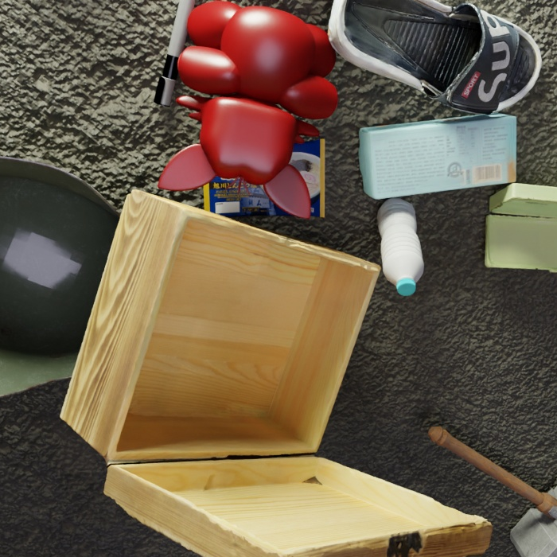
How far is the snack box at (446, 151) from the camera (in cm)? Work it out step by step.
Opposite edges: (359, 164), (516, 147)
Actual size ~ 17.8 cm
Apparent size = sqrt((516 - 359)**2 + (164 - 147)**2) = 158 px
Focal length ~ 730 px
Distance from the camera = focal length * actual size / apparent size = 730 * 17.8 / 158 = 82.2 cm
